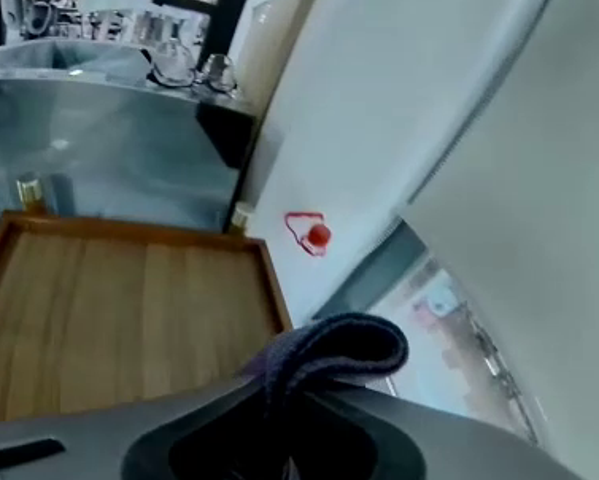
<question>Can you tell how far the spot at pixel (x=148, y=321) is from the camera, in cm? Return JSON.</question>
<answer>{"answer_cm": 18.0}</answer>
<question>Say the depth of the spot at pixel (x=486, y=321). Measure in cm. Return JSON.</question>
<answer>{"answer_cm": 23.7}</answer>
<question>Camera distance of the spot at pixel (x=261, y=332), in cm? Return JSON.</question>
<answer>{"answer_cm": 22.7}</answer>
